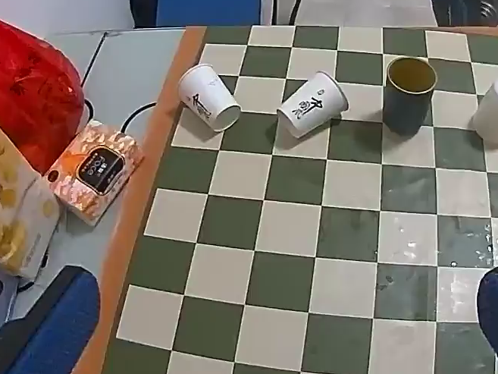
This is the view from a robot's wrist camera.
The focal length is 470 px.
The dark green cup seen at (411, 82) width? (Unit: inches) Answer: 2.7 in
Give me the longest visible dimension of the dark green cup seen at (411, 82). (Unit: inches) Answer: 4.7 in
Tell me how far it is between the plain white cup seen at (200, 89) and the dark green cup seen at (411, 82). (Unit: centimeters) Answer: 32.0 cm
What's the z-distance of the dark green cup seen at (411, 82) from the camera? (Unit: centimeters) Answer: 67.1 cm
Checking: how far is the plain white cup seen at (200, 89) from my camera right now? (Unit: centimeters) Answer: 70.8 cm
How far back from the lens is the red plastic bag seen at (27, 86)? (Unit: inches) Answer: 25.3 in
